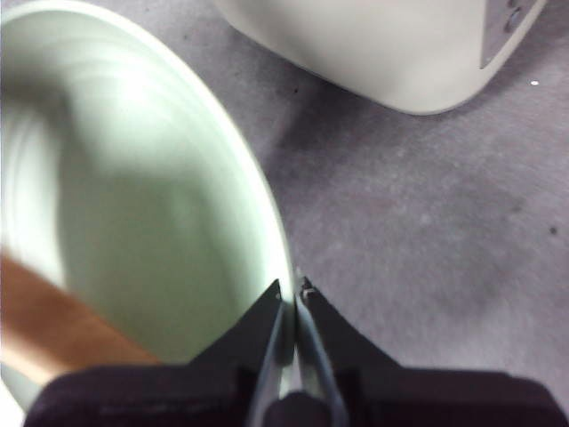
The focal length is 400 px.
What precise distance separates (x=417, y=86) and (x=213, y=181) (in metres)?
0.164

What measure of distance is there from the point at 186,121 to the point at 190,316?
0.079 m

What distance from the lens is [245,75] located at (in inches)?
14.74

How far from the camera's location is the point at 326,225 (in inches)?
12.11

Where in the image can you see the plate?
(133, 205)

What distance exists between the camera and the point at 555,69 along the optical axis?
0.907 ft

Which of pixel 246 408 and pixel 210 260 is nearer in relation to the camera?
pixel 246 408

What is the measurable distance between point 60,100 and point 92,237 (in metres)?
0.060

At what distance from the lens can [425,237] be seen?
280mm

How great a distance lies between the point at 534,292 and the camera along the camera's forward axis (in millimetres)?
250

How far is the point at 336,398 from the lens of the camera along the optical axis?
7.4cm

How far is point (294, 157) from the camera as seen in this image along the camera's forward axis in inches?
13.09

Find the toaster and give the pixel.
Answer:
(382,44)

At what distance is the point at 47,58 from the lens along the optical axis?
0.161 m

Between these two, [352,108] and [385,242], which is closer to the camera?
[385,242]

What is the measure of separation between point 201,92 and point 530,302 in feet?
0.772

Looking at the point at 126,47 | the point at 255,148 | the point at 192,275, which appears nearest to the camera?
the point at 126,47

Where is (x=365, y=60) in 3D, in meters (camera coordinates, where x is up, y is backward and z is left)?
(0.096, -0.254, -0.047)

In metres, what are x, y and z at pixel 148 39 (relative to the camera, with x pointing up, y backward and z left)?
(0.057, -0.133, 0.047)
